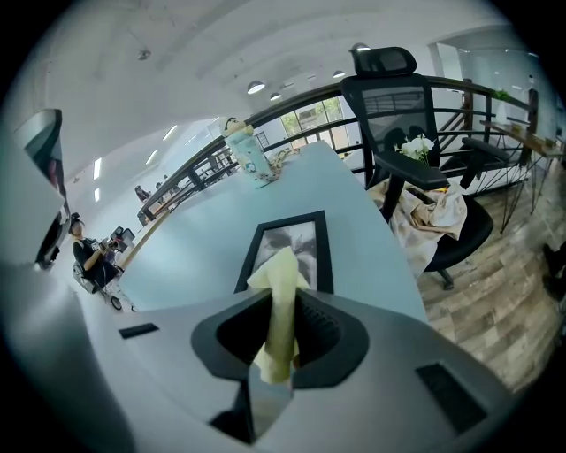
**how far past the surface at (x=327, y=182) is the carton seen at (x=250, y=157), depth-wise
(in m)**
0.058m

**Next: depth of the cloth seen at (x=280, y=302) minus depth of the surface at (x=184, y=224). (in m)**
-0.365m

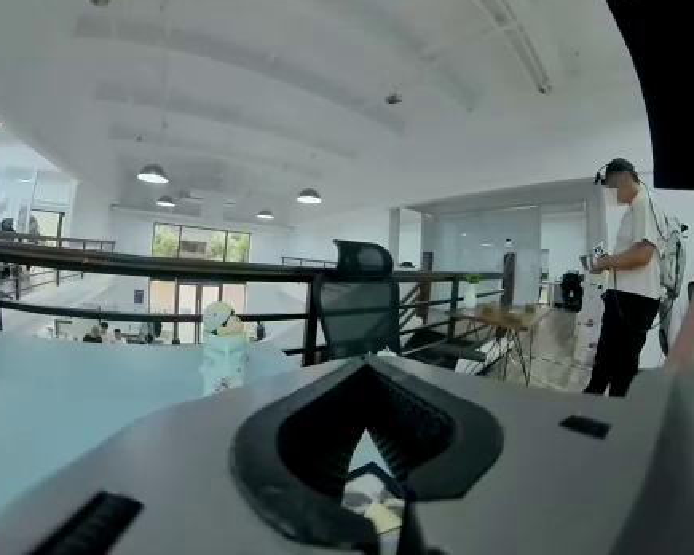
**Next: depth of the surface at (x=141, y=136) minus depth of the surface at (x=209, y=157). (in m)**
-1.160m

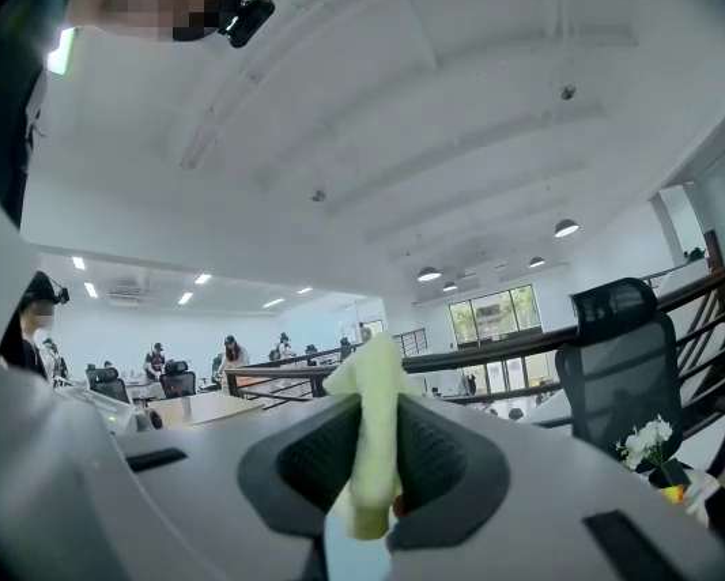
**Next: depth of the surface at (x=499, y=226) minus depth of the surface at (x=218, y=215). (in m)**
2.394m

